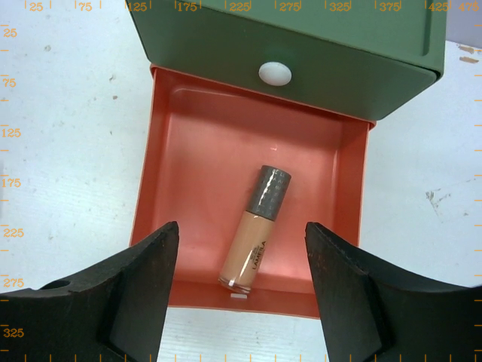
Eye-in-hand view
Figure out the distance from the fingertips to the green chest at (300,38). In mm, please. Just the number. 111
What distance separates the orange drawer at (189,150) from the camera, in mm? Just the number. 292
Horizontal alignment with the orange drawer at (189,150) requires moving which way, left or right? left
